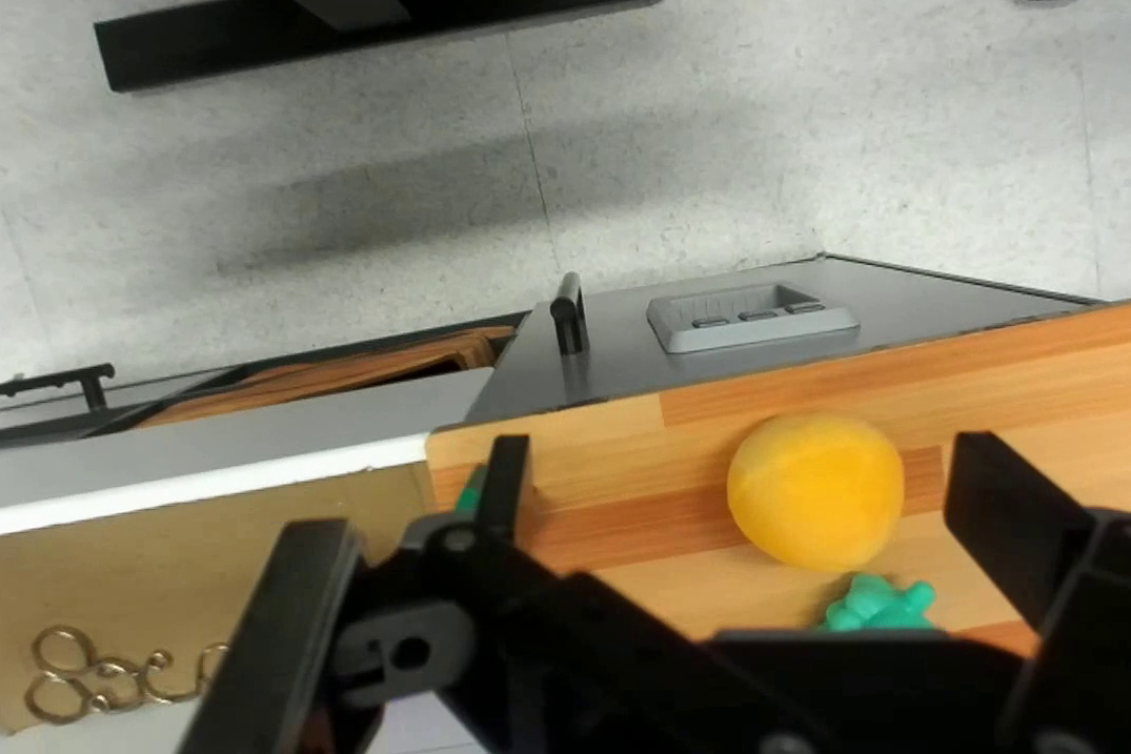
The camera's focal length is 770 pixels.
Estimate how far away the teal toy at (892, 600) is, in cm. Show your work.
True size: about 4.3 cm
Opposite edges: (830, 603), (933, 599)
Size in the image = sqrt((933 - 830)^2 + (603 - 599)^2) = 103 px
Depth = focal length * true size / size in the image = 770 * 4.3 / 103 = 32.1 cm
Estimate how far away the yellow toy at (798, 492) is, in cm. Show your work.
True size: about 7.3 cm
Opposite edges: (726, 492), (905, 492)
Size in the image = 905 - 726 = 179 px
Depth = focal length * true size / size in the image = 770 * 7.3 / 179 = 31.4 cm
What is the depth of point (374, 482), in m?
0.43
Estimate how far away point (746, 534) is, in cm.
32.2
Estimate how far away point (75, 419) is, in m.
0.74
